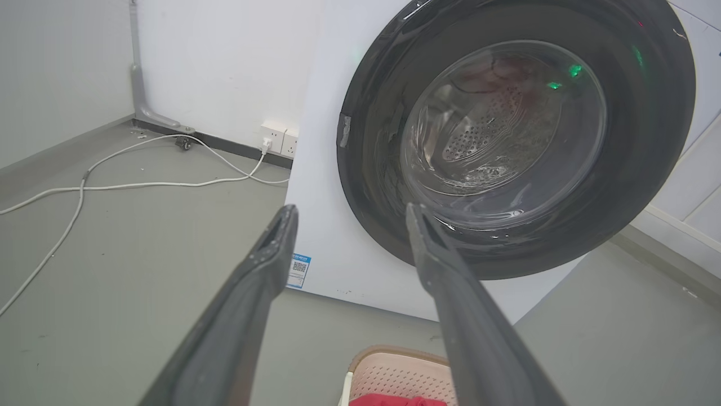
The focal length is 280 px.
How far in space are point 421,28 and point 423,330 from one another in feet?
2.270

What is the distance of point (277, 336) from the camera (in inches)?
23.98

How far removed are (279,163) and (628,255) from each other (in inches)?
72.27

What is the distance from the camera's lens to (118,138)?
1.061 metres

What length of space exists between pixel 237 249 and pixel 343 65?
0.613m

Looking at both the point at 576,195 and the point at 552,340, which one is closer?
the point at 576,195

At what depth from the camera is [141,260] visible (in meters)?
0.670

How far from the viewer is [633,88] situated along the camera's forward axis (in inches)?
14.22

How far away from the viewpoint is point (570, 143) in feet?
1.469

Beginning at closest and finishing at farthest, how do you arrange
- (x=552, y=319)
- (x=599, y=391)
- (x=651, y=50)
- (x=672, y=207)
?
1. (x=651, y=50)
2. (x=599, y=391)
3. (x=552, y=319)
4. (x=672, y=207)

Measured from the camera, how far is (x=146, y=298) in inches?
23.53

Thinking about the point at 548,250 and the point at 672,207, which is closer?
the point at 548,250

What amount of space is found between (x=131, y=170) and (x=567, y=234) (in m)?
1.253

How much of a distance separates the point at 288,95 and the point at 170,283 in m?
0.747

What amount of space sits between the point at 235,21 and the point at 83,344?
3.221ft

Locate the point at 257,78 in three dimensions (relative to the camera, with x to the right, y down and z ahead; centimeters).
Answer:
(-38.8, -42.5, 104.3)

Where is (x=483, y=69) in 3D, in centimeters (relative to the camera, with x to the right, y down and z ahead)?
(18.2, -17.9, 40.8)

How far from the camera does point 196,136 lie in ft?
3.878

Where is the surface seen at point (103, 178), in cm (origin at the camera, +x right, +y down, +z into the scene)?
(-82.4, -3.9, 86.2)

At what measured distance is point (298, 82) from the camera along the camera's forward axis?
1.041 m

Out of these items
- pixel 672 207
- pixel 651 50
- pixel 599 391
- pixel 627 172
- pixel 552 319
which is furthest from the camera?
pixel 672 207

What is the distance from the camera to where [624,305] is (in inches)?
41.24
